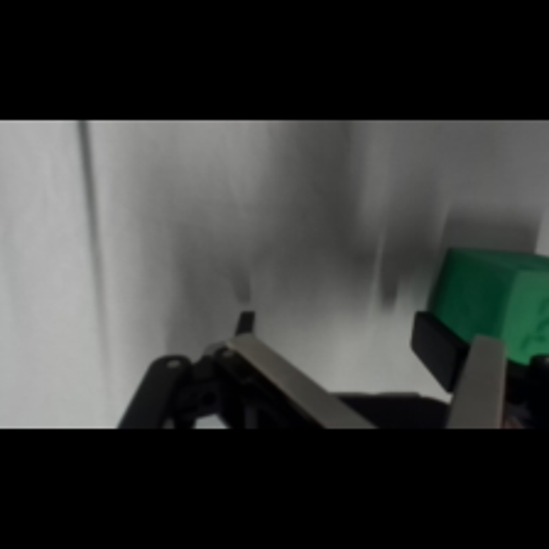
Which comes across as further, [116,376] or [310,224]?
[116,376]

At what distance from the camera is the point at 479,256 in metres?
0.157

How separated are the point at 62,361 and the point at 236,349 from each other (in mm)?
145

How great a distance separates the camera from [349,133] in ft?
0.510

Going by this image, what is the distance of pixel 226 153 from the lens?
0.156 m

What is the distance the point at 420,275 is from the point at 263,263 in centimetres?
9.4

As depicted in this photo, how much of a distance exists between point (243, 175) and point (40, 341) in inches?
6.25

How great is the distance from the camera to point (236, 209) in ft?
0.536

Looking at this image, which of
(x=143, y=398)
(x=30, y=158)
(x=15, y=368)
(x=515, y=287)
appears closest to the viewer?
(x=143, y=398)

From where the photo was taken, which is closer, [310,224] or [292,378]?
[292,378]

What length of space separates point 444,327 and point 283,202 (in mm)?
100

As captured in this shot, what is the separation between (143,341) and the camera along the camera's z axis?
0.598ft

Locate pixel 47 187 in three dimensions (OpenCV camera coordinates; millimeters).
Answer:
(-121, -48, 157)

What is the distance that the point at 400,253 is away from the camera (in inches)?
6.82

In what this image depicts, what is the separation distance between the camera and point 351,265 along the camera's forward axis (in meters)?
0.174

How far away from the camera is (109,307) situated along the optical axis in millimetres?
176

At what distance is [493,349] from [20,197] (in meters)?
0.229

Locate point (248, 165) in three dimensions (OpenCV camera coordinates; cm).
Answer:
(-1.4, -6.0, 15.8)

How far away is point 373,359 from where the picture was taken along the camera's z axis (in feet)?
0.626

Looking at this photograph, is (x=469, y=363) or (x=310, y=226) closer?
(x=469, y=363)

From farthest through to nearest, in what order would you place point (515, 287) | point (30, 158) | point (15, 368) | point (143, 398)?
point (15, 368) → point (30, 158) → point (515, 287) → point (143, 398)

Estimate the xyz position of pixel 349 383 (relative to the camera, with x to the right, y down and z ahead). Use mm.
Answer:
(48, 69, 195)

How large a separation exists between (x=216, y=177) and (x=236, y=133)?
24 mm
